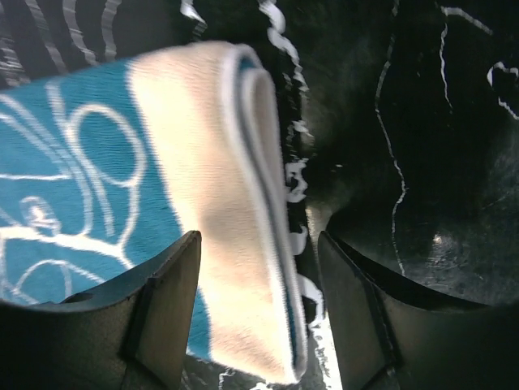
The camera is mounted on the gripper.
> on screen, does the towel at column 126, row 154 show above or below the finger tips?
above
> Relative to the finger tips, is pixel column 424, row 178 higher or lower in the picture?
higher
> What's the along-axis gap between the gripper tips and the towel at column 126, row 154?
37 mm
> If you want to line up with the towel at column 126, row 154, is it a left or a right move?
left
